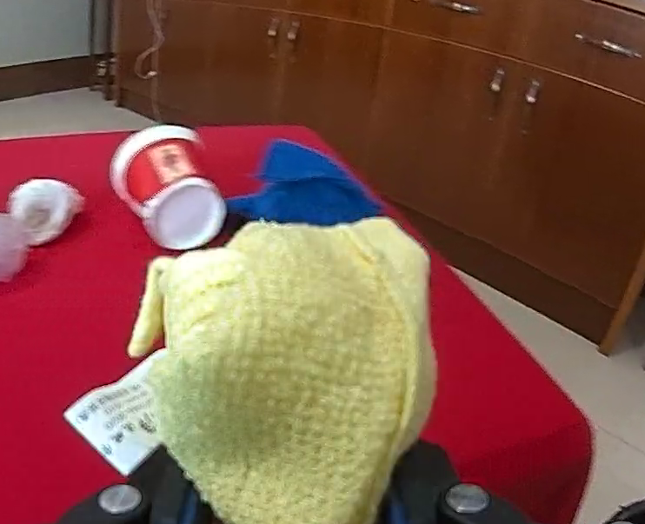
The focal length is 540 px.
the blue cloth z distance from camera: 37 centimetres
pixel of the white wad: [46, 207]
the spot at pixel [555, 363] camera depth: 105 centimetres
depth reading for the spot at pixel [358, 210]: 36 centimetres
